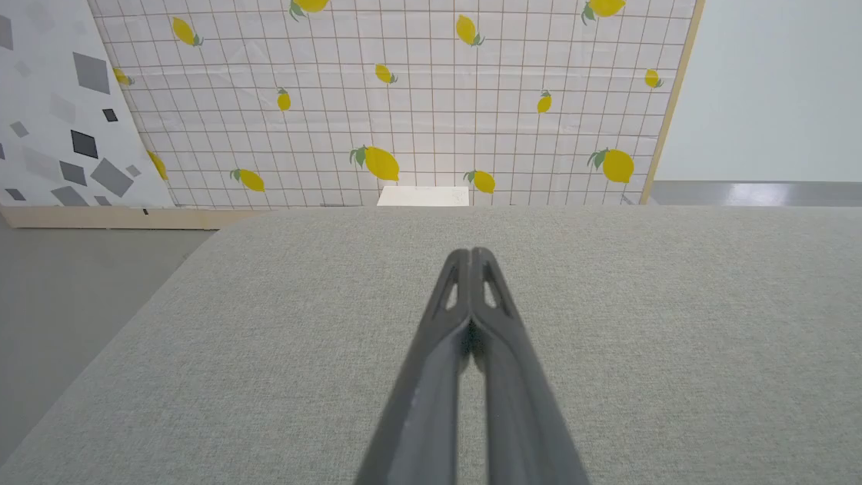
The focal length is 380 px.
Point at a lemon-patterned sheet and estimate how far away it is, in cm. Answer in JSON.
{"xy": [489, 71], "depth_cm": 82.6}
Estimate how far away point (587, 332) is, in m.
0.279
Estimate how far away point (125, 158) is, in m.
0.936
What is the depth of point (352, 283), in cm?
33.3
